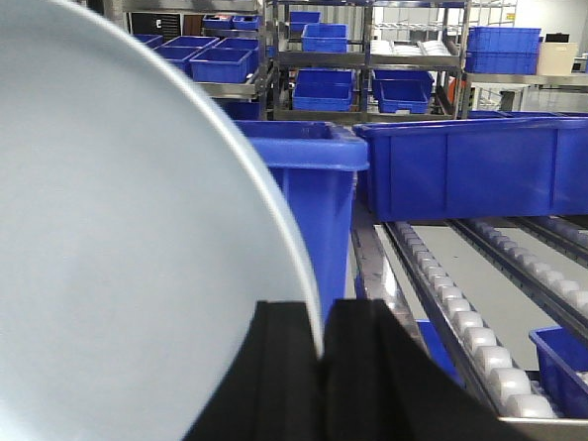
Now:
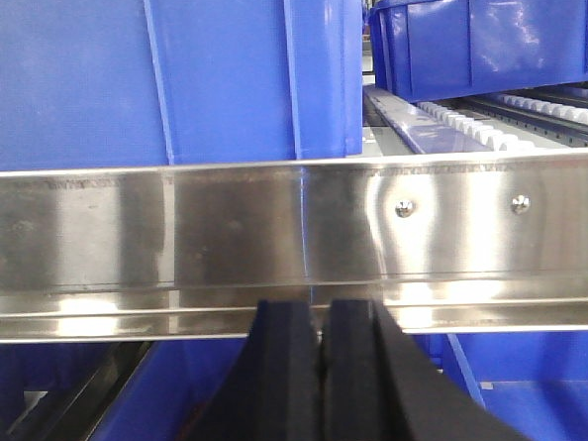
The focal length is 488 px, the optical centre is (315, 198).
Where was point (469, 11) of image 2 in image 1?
[447, 146]
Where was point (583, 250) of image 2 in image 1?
out of view
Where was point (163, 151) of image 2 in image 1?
hidden
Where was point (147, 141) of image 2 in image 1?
hidden
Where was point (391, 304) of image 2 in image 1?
out of view
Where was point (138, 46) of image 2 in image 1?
hidden
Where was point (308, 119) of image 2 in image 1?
hidden
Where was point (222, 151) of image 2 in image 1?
hidden
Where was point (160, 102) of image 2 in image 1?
hidden
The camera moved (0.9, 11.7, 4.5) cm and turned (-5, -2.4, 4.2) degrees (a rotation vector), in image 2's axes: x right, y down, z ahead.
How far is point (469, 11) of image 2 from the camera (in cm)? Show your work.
Match in image 1: (447, 146)
Lens distortion: small
Without the rotation = (447, 146) rotated by (5, 2.4, -4.2) degrees = (465, 91)
Shift in y = 91 - 11 = 80 px
Pixels from centre = 91 - 198 = -107 px
Depth = (focal length × move down - pixels from centre × move ahead) / shift = (488 × 11.7 - (-107) × 4.5) / 80 = (5709.6 - (-481.5)) / 80 = 6191.1 / 80 = 77.4 cm
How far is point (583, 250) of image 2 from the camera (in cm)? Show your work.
Match in image 1: out of view, so can't triangulate
Estimated depth ≈ 25.3 cm
